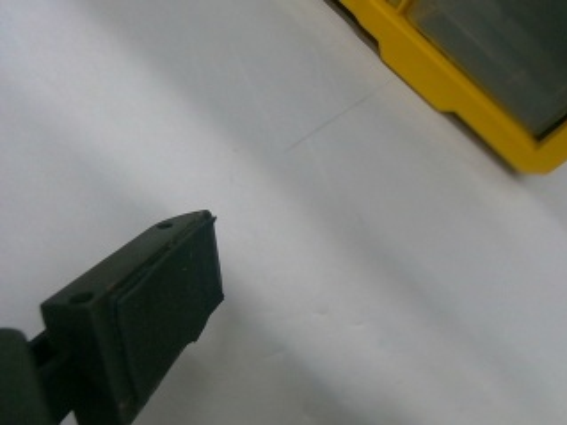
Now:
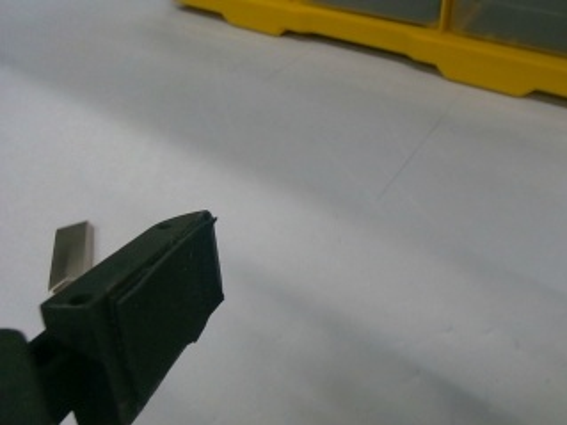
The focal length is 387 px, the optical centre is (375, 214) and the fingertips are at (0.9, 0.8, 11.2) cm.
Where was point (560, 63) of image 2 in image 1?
[483, 99]
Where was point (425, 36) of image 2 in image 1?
[382, 8]
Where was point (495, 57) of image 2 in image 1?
[434, 64]
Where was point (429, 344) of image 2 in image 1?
[300, 321]
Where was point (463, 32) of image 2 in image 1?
[415, 25]
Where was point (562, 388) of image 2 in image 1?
[410, 391]
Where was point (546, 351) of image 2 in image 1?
[406, 354]
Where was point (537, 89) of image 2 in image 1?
[456, 112]
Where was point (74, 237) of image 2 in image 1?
out of view
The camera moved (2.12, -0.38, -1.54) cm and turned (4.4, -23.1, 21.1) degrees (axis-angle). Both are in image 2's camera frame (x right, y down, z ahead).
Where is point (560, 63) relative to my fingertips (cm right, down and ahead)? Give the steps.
Match in image 1: (483, 99)
Lens distortion: small
With the camera's turn undone = (483, 99) rotated by (-4.4, 23.1, -21.1) degrees = (617, 44)
Disparity in x = 617 - 560 = 57 px
Pixels from centre = 617 - 375 = 242 px
Depth = (focal length * move right - pixels from centre * move ahead) / disparity = (387 * 2.12 - 242 * (-1.54)) / 57 = (820.44 - (-372.68)) / 57 = 1193.12 / 57 = 20.9 cm
Right of the camera = (x - centre x) * depth / focal length = (560 - 375) * 20.9 / 387 = 10.0 cm
Down from the camera = (y - centre y) * depth / focal length = (63 - 214) * 20.9 / 387 = -8.2 cm
From the fingertips = (right, down, depth) - fingertips = (10.0, -8.2, 20.9) - (0.9, 0.8, 11.2) = (9.1, -9.0, 9.7) cm
Would the fingertips close on that exact spot? no
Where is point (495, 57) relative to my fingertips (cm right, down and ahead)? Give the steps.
Match in image 1: (434, 64)
Lens distortion: small
With the camera's turn undone = (434, 64) rotated by (-4.4, 23.1, -21.1) degrees = (543, 39)
Disparity in x = 543 - 495 = 48 px
Pixels from centre = 543 - 375 = 168 px
Depth = (focal length * move right - pixels from centre * move ahead) / disparity = (387 * 2.12 - 168 * (-1.54)) / 48 = (820.44 - (-258.72)) / 48 = 1079.16 / 48 = 22.5 cm
Right of the camera = (x - centre x) * depth / focal length = (495 - 375) * 22.5 / 387 = 7.0 cm
Down from the camera = (y - centre y) * depth / focal length = (57 - 214) * 22.5 / 387 = -9.1 cm
From the fingertips = (right, down, depth) - fingertips = (7.0, -9.1, 22.5) - (0.9, 0.8, 11.2) = (6.1, -9.9, 11.3) cm
Would the fingertips close on that exact spot? no
